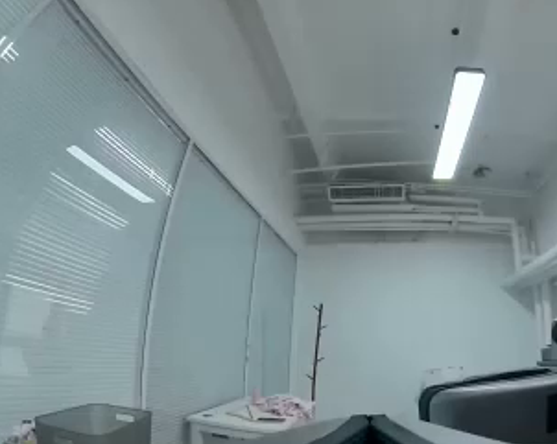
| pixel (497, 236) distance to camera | 283cm |
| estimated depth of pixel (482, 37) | 163cm |
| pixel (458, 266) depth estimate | 284cm |
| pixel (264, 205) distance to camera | 274cm |
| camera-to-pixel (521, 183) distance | 263cm |
